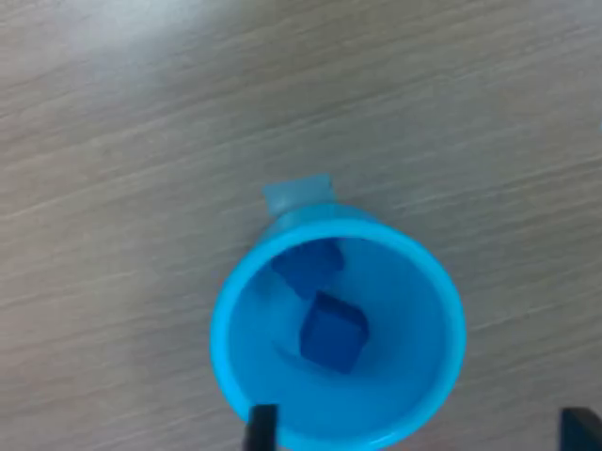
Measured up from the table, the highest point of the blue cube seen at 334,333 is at 33 mm.
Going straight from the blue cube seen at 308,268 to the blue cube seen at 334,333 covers 33 mm.
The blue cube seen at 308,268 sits 271 mm from the camera.
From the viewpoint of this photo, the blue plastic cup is 249 mm away.
